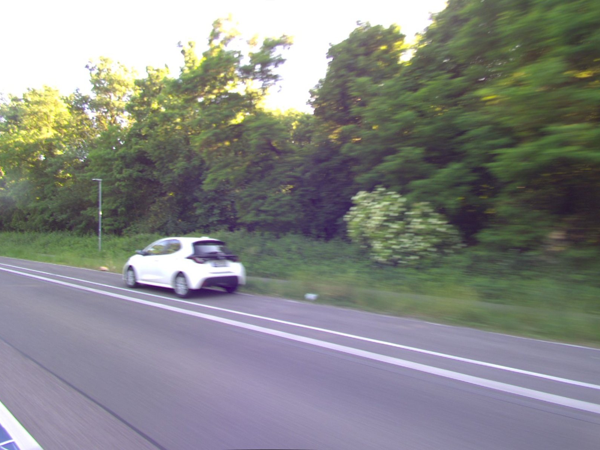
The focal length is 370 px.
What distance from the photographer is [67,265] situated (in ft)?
59.2

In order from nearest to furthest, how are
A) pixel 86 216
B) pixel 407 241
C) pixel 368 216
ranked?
1. pixel 407 241
2. pixel 368 216
3. pixel 86 216

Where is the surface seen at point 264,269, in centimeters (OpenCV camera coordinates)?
(-143, 173, 1503)

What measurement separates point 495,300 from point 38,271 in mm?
16273

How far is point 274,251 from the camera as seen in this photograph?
16.3 metres

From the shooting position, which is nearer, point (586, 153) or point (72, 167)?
point (586, 153)

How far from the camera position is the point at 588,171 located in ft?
43.1

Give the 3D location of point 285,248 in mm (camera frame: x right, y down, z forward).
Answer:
(-650, 974, 16163)

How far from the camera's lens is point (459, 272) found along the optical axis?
11222mm

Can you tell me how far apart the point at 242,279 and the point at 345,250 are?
595 centimetres

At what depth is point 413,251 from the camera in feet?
40.4

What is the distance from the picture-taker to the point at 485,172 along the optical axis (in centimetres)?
1398

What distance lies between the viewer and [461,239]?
1244 centimetres

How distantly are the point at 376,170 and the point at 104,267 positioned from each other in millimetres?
12051

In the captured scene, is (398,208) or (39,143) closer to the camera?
(398,208)

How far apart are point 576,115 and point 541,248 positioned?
3.54 metres

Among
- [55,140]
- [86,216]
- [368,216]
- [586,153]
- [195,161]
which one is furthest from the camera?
[55,140]

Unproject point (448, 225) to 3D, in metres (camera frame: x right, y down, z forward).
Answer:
(4.53, 0.03, 11.86)

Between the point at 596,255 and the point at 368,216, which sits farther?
the point at 368,216

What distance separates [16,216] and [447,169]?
60.9 metres

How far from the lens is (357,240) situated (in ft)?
52.9

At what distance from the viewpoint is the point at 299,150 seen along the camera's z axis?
21.1 m

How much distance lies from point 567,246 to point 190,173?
864 inches
